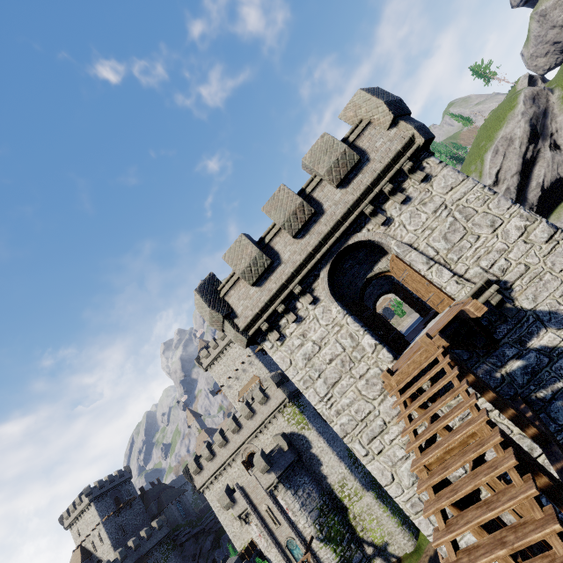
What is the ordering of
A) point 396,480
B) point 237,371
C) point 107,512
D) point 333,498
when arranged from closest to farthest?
point 396,480, point 333,498, point 237,371, point 107,512

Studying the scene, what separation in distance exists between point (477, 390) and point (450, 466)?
2.38 metres

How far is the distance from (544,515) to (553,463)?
106 inches

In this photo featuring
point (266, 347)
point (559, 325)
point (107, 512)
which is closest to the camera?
point (559, 325)

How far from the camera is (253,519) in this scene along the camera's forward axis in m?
34.1

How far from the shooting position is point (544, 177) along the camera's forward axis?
53125 millimetres

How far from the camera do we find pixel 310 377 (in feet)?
35.0

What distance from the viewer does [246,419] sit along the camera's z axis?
39094 millimetres

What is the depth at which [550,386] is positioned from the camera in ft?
26.5

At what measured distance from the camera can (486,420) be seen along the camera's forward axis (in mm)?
4664

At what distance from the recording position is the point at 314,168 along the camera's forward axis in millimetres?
10766

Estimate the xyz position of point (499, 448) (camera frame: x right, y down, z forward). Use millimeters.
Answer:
(3345, 2561, 4324)

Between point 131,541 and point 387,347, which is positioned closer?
point 387,347

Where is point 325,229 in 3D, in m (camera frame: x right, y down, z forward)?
(1.70, -2.00, 10.78)

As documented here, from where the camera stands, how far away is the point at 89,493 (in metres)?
62.4

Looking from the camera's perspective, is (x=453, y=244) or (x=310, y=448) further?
(x=310, y=448)

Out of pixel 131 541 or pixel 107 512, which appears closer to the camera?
pixel 131 541

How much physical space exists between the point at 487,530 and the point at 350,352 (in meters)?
5.81

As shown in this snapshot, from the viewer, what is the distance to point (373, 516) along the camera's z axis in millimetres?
31766

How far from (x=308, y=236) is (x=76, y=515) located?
87854 millimetres

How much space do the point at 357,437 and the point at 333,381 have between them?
6.49ft

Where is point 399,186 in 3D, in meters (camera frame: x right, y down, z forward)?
(4.39, -3.54, 10.45)

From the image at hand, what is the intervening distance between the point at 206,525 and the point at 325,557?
49.3 meters
